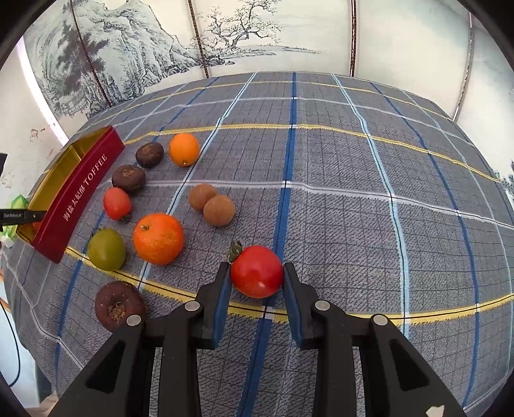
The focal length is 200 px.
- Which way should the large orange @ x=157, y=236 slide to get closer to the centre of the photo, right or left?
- Right
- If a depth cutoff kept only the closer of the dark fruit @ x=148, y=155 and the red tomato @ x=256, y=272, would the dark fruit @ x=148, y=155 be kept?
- No
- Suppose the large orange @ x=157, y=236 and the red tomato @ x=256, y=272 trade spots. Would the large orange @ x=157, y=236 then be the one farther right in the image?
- Yes
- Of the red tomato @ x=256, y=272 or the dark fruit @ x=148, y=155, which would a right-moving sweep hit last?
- The red tomato
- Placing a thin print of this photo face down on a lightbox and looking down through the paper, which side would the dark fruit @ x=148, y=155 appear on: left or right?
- Right
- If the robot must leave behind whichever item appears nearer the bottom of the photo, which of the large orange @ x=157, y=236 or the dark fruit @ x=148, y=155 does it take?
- The dark fruit
